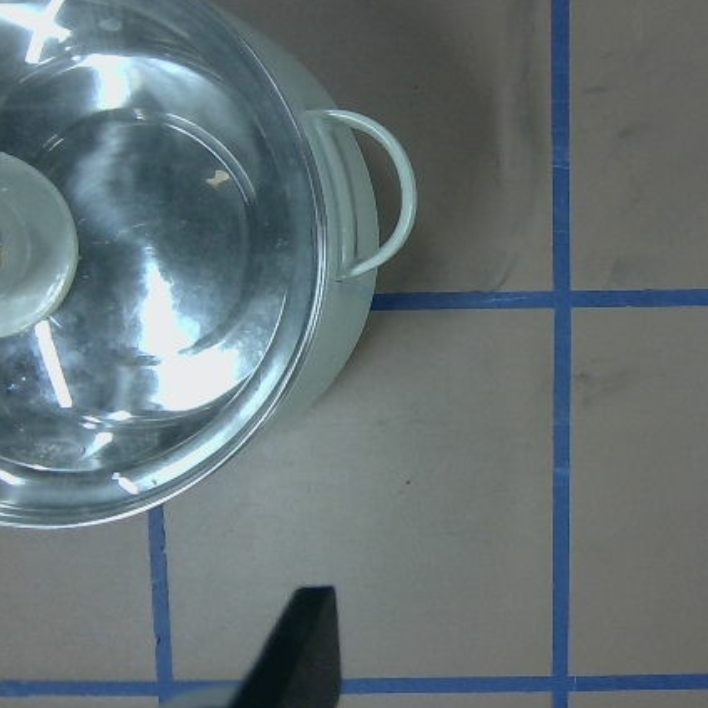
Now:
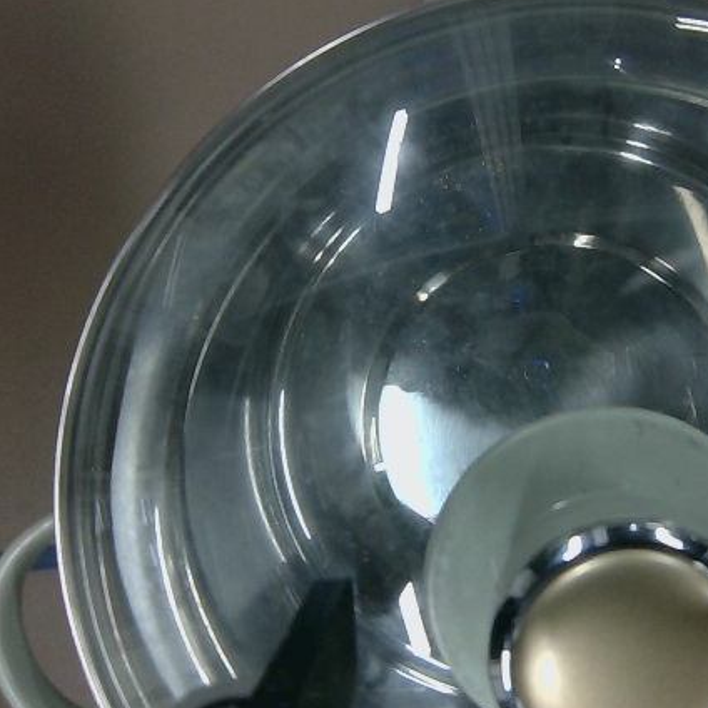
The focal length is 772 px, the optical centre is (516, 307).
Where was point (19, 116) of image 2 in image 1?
out of view
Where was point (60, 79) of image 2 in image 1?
out of view
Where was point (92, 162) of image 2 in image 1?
out of view
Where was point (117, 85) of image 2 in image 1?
out of view
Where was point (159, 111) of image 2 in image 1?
out of view
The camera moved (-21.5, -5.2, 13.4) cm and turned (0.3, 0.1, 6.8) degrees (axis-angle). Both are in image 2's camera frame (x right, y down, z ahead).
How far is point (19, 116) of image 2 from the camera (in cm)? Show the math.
In image 1: out of view, so can't triangulate
Depth ≈ 29.4 cm
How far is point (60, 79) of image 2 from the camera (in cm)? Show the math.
In image 1: out of view, so can't triangulate
Depth ≈ 29.3 cm
